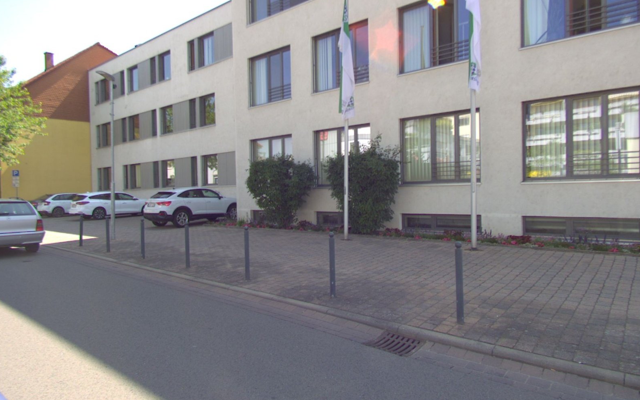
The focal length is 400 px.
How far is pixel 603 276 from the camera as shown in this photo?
6.36 m

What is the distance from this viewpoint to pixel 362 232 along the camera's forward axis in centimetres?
1183

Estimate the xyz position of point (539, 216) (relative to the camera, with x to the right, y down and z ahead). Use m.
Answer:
(5.38, 0.40, 10.06)

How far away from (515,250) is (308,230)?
628 cm

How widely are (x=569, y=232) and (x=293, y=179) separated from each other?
8.65 metres

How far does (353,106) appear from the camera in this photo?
10.6 meters

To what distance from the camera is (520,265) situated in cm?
721

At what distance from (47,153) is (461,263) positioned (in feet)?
105

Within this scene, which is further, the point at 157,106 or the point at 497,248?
the point at 157,106

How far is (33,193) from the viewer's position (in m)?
28.6

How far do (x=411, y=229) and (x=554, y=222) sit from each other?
367cm

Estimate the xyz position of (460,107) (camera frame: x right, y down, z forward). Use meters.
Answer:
(3.80, -2.42, 10.98)

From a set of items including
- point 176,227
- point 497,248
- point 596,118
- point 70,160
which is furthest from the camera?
point 70,160

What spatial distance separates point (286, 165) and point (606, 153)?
8.53 metres

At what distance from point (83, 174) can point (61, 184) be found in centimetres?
176

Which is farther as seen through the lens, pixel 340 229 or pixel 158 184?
pixel 158 184

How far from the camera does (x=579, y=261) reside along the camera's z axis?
24.0 feet

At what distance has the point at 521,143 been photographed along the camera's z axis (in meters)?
10.2

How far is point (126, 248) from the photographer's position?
1068 centimetres

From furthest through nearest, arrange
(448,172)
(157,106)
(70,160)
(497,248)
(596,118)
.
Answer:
(70,160), (157,106), (448,172), (596,118), (497,248)

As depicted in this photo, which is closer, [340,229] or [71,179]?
[340,229]

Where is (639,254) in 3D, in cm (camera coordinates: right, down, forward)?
(585, 96, 758)

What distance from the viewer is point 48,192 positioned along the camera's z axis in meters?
29.4
